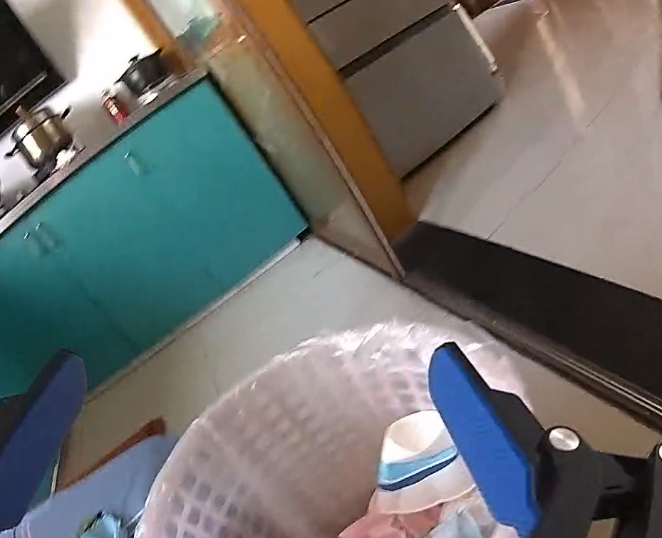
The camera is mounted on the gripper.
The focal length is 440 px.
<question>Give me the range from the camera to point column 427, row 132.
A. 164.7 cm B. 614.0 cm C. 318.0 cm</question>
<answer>A</answer>
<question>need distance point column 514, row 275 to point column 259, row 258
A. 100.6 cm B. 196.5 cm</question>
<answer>A</answer>
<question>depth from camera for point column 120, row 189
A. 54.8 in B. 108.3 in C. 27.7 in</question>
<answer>A</answer>
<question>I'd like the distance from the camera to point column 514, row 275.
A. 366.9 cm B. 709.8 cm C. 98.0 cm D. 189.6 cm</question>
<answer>C</answer>
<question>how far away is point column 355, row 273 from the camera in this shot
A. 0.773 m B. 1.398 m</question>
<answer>B</answer>
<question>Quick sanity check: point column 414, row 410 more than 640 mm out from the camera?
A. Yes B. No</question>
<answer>B</answer>
